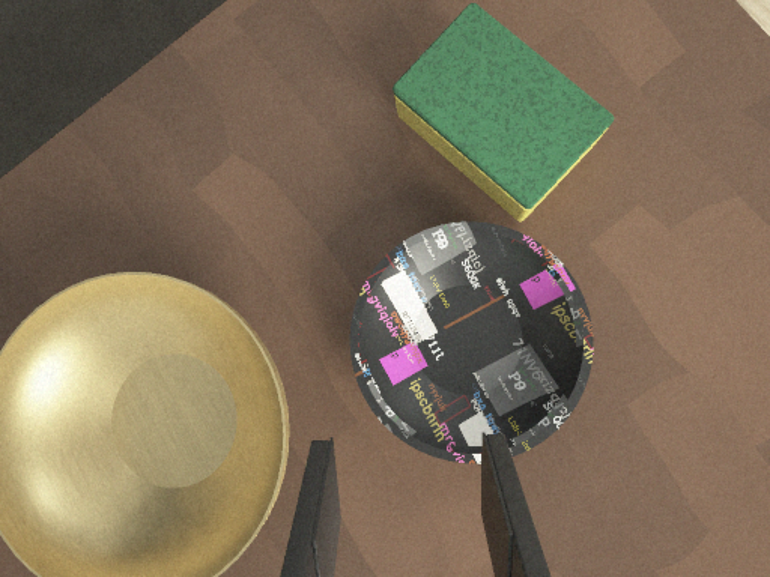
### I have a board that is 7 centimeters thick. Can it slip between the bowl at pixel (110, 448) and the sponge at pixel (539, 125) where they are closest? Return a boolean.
True

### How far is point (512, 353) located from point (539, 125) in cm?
Roughly 12 centimeters.

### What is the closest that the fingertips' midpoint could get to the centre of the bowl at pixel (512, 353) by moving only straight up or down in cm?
Roughly 4 centimeters.

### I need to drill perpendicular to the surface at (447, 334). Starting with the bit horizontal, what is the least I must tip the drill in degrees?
Roughly 90°.

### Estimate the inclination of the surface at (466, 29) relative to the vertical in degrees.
Roughly 90°.

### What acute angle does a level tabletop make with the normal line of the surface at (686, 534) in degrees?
Roughly 90°.

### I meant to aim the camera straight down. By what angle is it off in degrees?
Roughly 8°.

